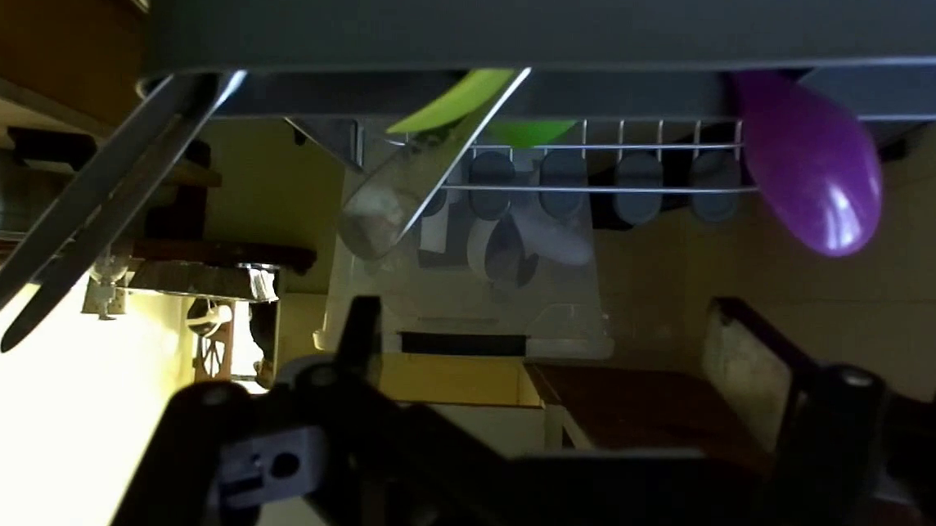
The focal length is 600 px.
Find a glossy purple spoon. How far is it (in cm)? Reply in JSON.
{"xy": [813, 164], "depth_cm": 17.1}
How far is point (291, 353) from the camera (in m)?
1.23
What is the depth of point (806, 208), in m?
0.17
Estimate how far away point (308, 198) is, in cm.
123.7
